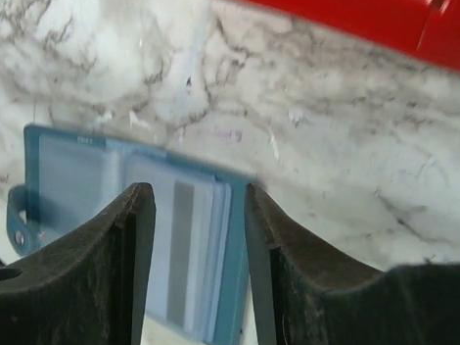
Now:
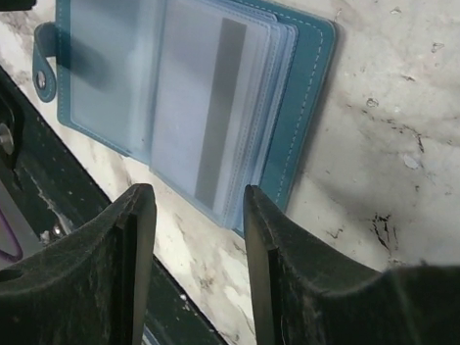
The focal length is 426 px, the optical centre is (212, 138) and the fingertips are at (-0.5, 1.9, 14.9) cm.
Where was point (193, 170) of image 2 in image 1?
[163, 294]
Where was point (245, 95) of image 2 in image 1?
[199, 236]
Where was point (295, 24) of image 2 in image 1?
[229, 181]
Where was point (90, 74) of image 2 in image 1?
[59, 226]
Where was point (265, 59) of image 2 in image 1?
[211, 211]
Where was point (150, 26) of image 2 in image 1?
[113, 187]
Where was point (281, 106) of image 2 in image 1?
[227, 243]
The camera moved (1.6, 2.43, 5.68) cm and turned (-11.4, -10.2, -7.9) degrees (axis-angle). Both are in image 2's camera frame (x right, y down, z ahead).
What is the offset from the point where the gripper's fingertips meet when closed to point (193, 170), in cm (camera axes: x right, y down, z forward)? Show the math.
Same point in image 1: (163, 294)
Lens distortion: small
With the camera's turn undone = (163, 294) rotated by (11.4, 10.2, 7.9) degrees = (225, 200)
Parallax in x = 225 − 193 = 32 px
Pixels from centre = 225 − 212 = 13 px
Depth = (focal length × move right − pixels from centre × move ahead) / parallax = (426 × 1.6 − 13 × 5.68) / 32 = (681.6 − 73.84) / 32 = 607.76 / 32 = 19.0 cm
Right of the camera = (x − centre x) × depth / focal length = (193 − 212) × 19.0 / 426 = -0.8 cm
Down from the camera = (y − centre y) × depth / focal length = (170 − 138) × 19.0 / 426 = 1.4 cm
From the fingertips = (right, down, depth) − fingertips = (-0.8, 1.4, 19.0) − (-0.5, 1.9, 14.9) = (-0.3, -0.5, 4.1) cm
Would closing now pinch that exact spot? no
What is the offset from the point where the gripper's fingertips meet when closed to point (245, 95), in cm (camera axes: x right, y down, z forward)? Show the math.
Same point in image 1: (199, 236)
Lens distortion: small
With the camera's turn undone = (199, 236) rotated by (11.4, 10.2, 7.9) degrees = (267, 153)
Parallax in y = 153 − 95 = 58 px
Pixels from centre = 153 − 138 = 15 px
Depth = (focal length × move down − pixels from centre × move ahead) / parallax = (426 × 2.43 − 15 × 5.68) / 58 = (1035.18 − 85.2) / 58 = 949.98 / 58 = 16.4 cm
Right of the camera = (x − centre x) × depth / focal length = (245 − 212) × 16.4 / 426 = 1.3 cm
Down from the camera = (y − centre y) × depth / focal length = (95 − 138) × 16.4 / 426 = -1.7 cm
From the fingertips = (right, down, depth) − fingertips = (1.3, -1.7, 16.4) − (-0.5, 1.9, 14.9) = (1.8, -3.6, 1.5) cm
Would closing now pinch that exact spot? no
